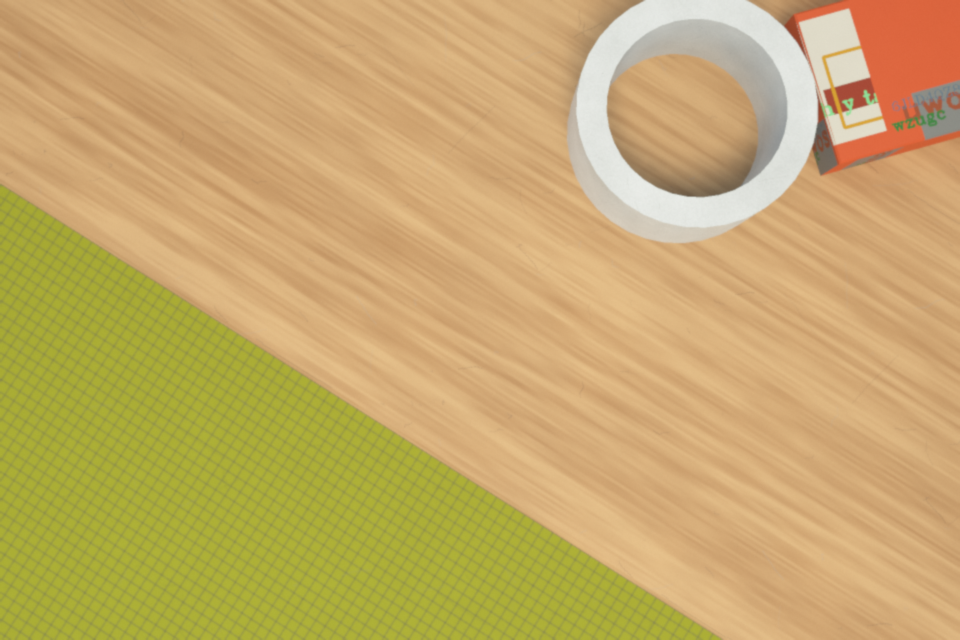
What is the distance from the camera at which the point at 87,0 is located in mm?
508

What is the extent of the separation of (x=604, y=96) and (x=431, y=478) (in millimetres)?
781

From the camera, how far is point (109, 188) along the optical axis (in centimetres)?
50.3

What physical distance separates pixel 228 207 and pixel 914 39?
315mm

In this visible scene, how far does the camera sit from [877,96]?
47.8cm

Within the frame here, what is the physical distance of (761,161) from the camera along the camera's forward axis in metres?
0.485

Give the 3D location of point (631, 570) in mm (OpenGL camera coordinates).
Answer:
(68, -113, -492)

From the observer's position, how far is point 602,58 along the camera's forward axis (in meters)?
0.458

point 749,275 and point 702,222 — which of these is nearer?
point 702,222

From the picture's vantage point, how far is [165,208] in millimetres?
502

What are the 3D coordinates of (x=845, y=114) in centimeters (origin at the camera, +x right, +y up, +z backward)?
(16.0, 9.0, -47.7)

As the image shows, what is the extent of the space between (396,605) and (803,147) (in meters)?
0.844

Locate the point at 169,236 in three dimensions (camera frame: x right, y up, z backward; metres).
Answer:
(-0.142, 0.038, -0.501)

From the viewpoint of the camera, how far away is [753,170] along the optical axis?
1.620 ft

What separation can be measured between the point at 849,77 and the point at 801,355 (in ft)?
0.410

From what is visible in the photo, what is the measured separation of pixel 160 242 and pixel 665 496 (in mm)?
258

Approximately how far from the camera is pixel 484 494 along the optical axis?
3.883 feet

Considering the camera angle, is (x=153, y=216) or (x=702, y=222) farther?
(x=153, y=216)

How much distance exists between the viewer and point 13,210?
1.202 metres

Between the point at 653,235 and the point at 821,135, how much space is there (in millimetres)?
87
